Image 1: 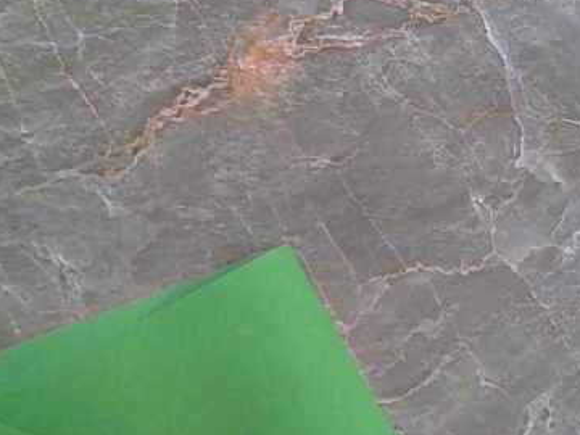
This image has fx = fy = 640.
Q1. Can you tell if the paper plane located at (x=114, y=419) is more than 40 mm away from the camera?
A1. Yes.

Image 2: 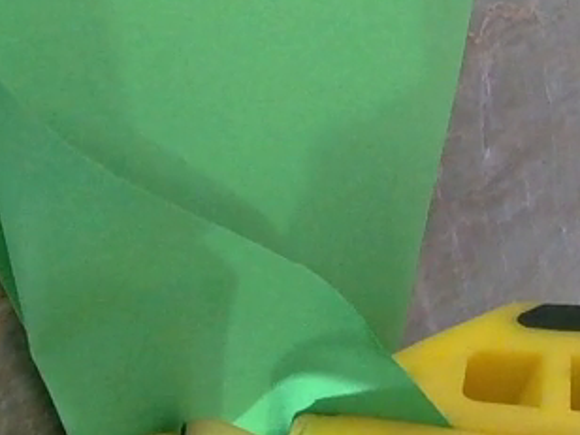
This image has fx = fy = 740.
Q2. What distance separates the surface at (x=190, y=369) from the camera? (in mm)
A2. 95 mm.

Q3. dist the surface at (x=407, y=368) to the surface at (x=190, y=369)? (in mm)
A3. 35 mm.

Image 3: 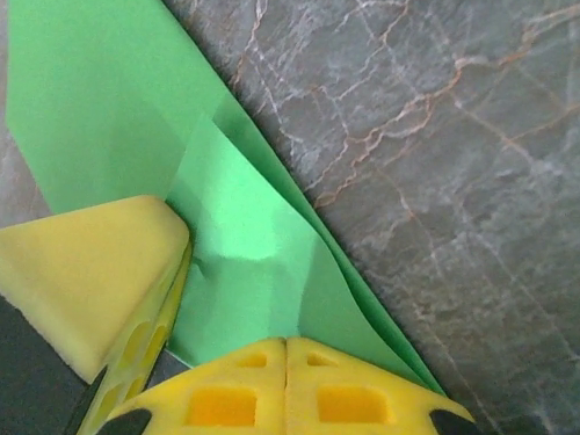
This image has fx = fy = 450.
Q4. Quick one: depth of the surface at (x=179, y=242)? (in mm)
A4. 103 mm.

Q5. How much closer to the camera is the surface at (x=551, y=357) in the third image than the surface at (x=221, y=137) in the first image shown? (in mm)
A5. 47 mm.

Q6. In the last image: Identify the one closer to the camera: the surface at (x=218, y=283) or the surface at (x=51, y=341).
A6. The surface at (x=51, y=341).

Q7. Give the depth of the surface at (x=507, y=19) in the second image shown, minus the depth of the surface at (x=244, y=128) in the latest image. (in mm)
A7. 71 mm.

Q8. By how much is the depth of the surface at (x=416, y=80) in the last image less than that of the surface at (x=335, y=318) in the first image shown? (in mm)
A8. 38 mm.

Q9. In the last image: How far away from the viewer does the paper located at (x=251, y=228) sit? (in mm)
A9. 95 mm.

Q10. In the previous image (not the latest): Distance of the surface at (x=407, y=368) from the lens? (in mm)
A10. 113 mm.

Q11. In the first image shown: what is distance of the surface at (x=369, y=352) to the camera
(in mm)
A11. 108 mm.

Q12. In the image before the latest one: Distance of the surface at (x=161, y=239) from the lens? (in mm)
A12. 90 mm.

